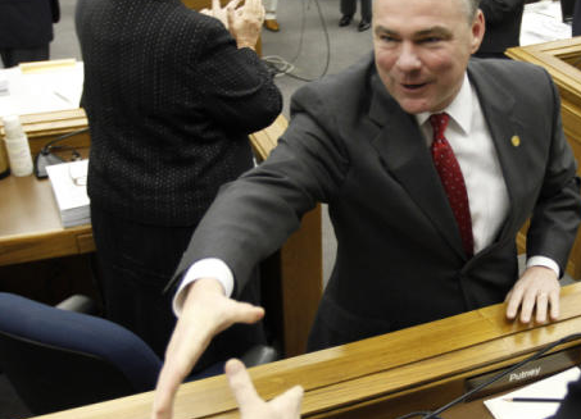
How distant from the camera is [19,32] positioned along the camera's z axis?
155 inches

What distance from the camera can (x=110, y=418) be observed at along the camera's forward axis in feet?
4.16

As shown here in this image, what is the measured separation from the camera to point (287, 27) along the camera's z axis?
629 centimetres

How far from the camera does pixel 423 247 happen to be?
5.42 ft

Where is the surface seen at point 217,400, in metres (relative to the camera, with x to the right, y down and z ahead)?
(-0.13, 0.33, 1.29)

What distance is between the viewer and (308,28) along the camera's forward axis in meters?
6.21

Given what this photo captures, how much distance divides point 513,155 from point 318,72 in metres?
3.80

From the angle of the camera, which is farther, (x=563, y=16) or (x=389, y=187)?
(x=563, y=16)

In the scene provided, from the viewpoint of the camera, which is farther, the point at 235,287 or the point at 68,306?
the point at 68,306

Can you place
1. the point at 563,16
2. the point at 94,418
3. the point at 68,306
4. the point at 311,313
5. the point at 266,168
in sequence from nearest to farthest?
1. the point at 94,418
2. the point at 266,168
3. the point at 68,306
4. the point at 311,313
5. the point at 563,16

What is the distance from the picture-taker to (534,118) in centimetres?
169

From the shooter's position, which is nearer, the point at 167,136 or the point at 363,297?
the point at 363,297

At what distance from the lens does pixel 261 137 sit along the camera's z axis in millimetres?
2609

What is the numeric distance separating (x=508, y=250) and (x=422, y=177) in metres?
0.32

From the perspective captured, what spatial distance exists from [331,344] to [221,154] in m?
0.73

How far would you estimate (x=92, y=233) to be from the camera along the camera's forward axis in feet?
7.83

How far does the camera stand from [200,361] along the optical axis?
89.3 inches

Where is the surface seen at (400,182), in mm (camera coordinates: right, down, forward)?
(245, -60, 1590)

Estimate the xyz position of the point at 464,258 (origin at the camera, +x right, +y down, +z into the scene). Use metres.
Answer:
(0.40, 0.11, 1.65)

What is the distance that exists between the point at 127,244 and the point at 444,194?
111 cm

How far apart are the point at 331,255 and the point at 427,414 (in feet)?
7.03

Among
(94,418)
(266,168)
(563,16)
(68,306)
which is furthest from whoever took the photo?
(563,16)

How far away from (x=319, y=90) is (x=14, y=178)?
1454mm
